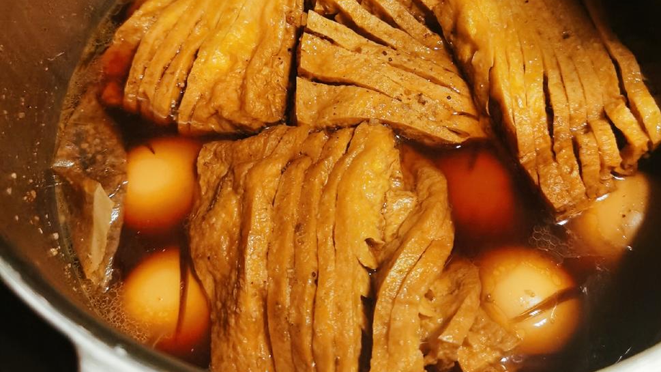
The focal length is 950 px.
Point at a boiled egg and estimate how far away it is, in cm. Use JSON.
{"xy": [531, 298], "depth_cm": 38.3}
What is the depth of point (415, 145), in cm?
41.9
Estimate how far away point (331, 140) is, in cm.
40.0
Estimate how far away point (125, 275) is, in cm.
39.2
